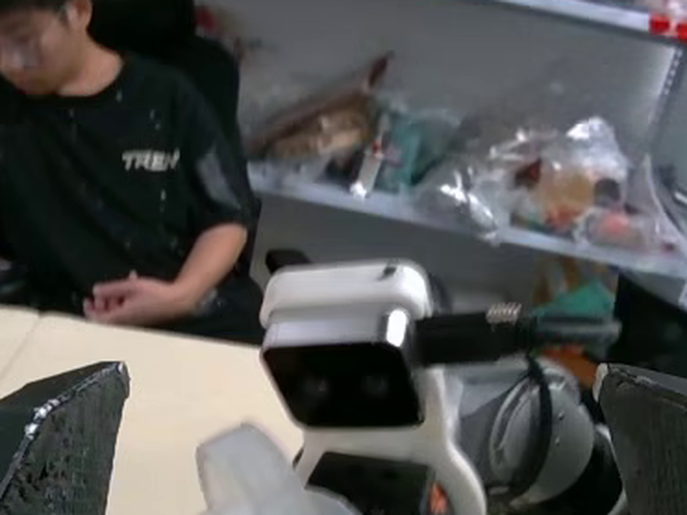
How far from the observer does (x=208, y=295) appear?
1.103 metres

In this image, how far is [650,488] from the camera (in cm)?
9.1

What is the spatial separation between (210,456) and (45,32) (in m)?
1.010

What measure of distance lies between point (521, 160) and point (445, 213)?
20.4 centimetres

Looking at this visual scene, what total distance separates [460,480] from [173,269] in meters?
0.929

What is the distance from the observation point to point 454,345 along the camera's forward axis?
0.660 ft

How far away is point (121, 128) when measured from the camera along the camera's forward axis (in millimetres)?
1101

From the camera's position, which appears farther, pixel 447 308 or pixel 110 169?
pixel 110 169

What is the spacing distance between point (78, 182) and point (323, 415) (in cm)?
94.2

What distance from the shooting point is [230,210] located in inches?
46.34

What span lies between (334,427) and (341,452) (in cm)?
1.2

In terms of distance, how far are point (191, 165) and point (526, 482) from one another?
93.6 centimetres

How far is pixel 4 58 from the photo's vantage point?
101.3cm

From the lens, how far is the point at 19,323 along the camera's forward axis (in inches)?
25.64

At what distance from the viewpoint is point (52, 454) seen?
0.073 metres

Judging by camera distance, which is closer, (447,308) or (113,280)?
(447,308)

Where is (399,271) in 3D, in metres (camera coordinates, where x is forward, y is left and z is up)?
(0.206, -0.015, -0.004)

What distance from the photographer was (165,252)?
3.617ft

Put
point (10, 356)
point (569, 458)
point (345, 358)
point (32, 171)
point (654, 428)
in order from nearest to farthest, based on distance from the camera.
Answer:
point (654, 428) → point (345, 358) → point (569, 458) → point (10, 356) → point (32, 171)

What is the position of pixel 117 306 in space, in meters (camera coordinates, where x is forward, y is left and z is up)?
(1.004, 0.316, -0.069)

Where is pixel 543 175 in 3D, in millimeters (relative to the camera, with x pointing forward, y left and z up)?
(1596, -420, 170)

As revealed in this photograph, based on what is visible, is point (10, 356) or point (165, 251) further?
point (165, 251)

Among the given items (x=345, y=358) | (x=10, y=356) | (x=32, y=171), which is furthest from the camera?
(x=32, y=171)
